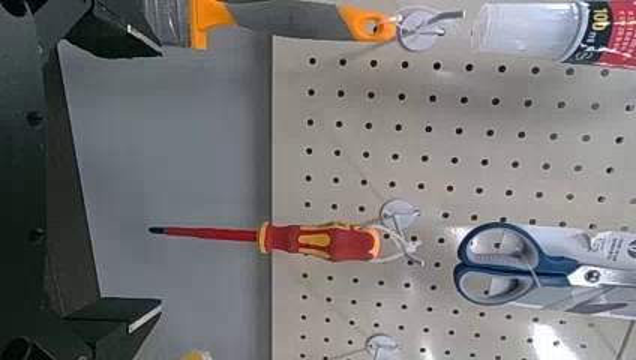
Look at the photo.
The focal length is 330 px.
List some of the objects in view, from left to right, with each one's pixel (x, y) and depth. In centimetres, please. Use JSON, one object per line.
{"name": "orange gray putty knife", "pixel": [180, 23], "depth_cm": 23.0}
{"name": "yellow object", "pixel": [321, 240], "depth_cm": 25.7}
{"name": "red yellow screwdriver", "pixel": [333, 242], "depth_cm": 25.5}
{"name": "yellow object", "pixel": [365, 26], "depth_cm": 22.6}
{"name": "white pegboard hook", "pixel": [396, 216], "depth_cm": 34.0}
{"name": "white pegboard", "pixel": [467, 138], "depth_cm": 31.3}
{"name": "blue handled scissors", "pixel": [530, 267], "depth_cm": 23.8}
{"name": "clear plastic tube", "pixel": [602, 32], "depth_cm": 18.2}

